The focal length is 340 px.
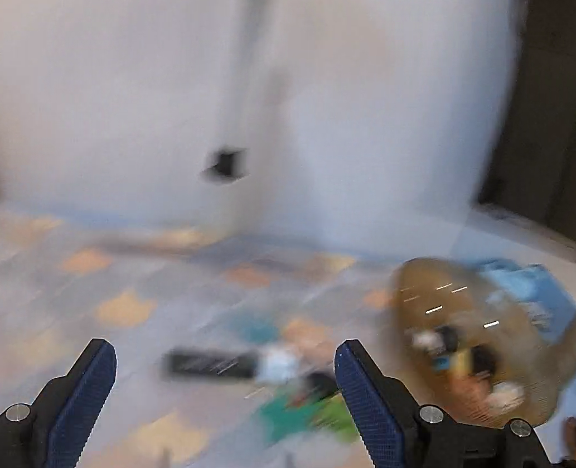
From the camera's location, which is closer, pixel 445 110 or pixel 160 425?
pixel 160 425

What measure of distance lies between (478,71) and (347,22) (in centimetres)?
22.8

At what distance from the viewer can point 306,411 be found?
0.833ft

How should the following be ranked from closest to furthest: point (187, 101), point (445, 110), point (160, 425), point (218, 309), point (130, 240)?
point (160, 425) → point (218, 309) → point (130, 240) → point (187, 101) → point (445, 110)

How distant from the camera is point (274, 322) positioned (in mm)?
353

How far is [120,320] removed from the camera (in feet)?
0.966

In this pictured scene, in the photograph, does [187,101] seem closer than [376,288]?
Yes

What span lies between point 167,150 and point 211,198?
3.59 inches

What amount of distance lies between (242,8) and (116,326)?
0.386m

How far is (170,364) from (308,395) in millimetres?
123

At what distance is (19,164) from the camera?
1.229ft

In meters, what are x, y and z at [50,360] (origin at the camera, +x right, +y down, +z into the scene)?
(-0.201, 0.110, 0.230)

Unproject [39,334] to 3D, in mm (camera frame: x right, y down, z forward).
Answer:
(-226, 93, 248)

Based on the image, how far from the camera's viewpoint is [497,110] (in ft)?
1.549

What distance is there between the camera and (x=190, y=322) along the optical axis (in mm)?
317

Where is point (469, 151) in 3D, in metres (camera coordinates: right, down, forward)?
(0.308, -0.137, 0.505)

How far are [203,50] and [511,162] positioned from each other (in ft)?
1.424

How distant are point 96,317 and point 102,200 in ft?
0.685

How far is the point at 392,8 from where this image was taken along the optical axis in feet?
1.234

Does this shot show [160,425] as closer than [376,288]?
Yes

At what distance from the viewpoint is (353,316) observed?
40.6 cm

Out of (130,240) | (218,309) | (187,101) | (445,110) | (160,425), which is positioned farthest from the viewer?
(445,110)

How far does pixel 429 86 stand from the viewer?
441mm
